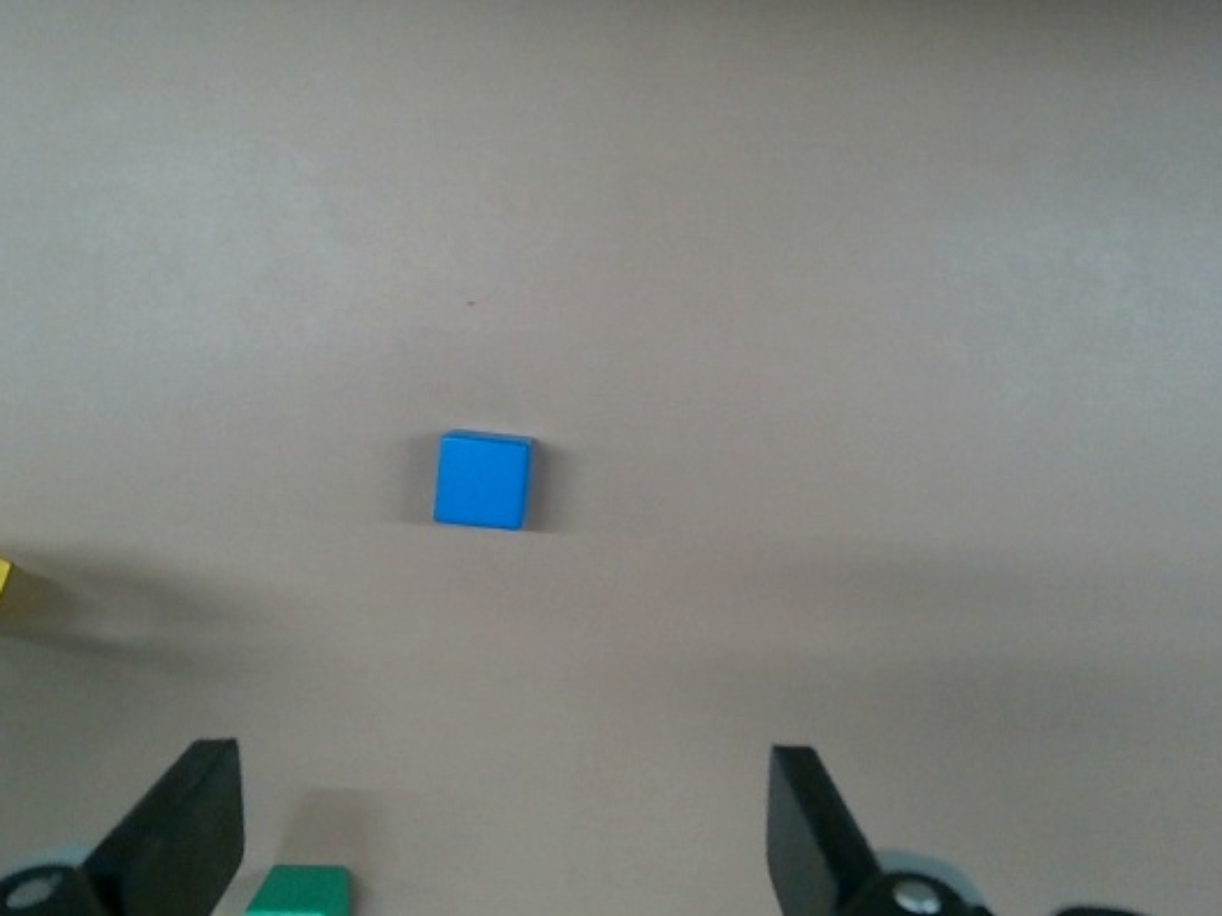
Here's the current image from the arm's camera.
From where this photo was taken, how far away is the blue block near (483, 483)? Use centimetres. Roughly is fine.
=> Approximately 50 centimetres.
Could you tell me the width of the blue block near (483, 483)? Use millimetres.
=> Approximately 50 millimetres.
